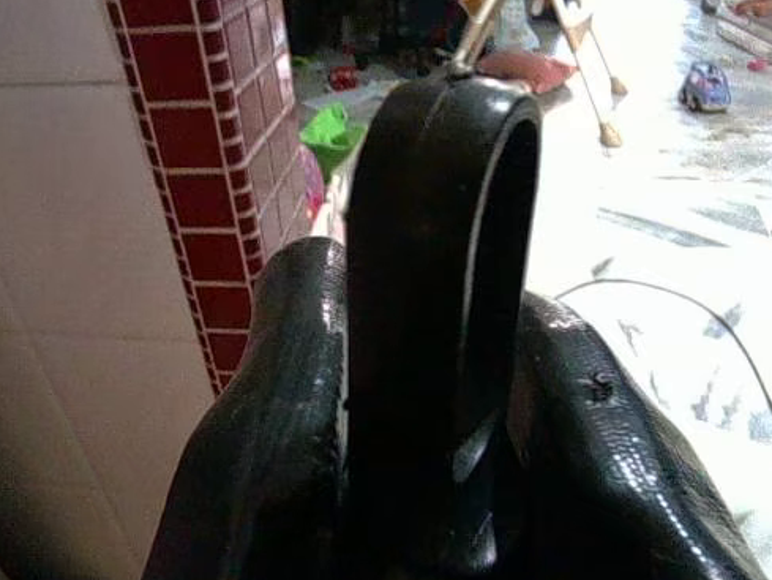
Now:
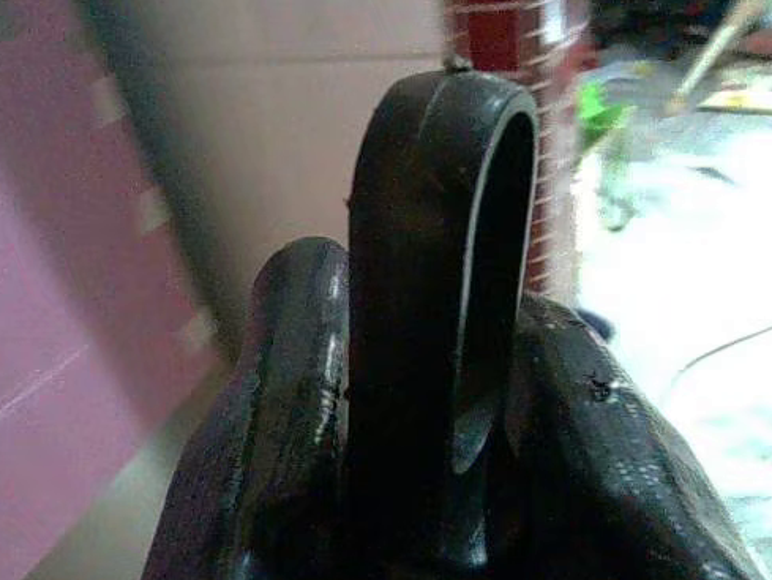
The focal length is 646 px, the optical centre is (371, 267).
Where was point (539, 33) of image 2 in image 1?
[218, 60]
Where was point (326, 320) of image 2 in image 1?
on the gripper
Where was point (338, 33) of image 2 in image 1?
[0, 55]
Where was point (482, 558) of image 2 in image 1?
moved
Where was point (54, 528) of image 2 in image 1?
out of view
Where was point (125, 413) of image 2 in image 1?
out of view
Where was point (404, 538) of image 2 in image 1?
on the gripper
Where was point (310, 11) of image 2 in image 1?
out of view
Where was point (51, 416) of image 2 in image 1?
out of view
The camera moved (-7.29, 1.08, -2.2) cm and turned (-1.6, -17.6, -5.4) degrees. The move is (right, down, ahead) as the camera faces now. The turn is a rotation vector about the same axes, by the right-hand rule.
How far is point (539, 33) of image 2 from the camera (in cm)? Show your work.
Same point in image 1: (218, 60)
Lens distortion: small
Without the rotation = (218, 60) rotated by (1.6, 17.6, 5.4) degrees = (439, 40)
Parallax in x = 439 - 539 = -100 px
Pixels from centre = 439 - 371 = 68 px
Depth = (focal length * move right - pixels from centre * move ahead) / parallax = (646 * (-7.29) - 68 * (-2.2)) / (-100) = (-4709.34 - (-149.6)) / (-100) = -4559.74 / (-100) = 45.6 cm
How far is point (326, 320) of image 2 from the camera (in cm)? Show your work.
Same point in image 1: it moves with the camera, so can't triangulate
Depth by eye ~ 7.1 cm
